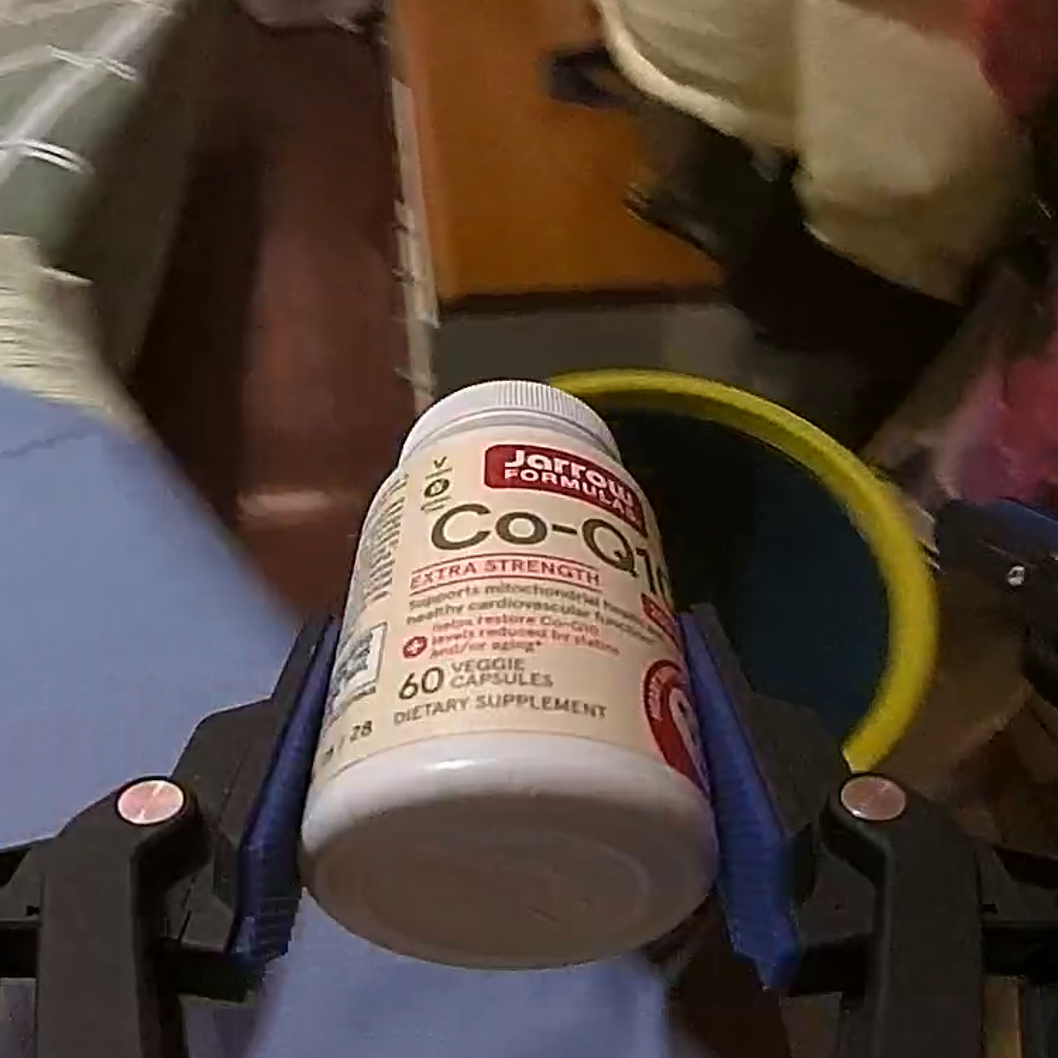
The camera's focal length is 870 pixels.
how wide the white pill bottle is? Measure in inches. Return JSON.
Answer:
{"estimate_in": 1.6}
How far into the scene is the white pill bottle, counting from the camera? Measure in inches. Return JSON.
Answer:
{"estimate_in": 2.9}
